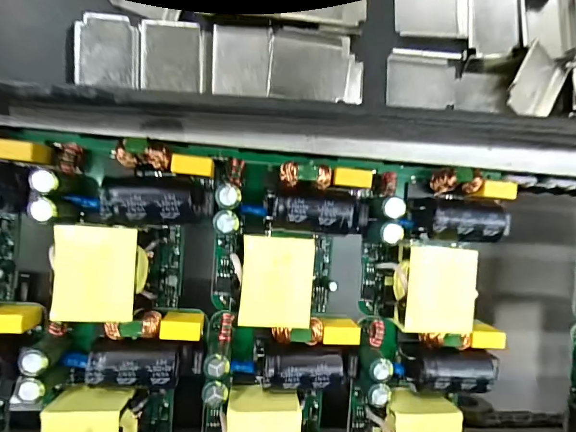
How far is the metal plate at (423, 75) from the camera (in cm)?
12.6
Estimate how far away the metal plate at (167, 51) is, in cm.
11.2
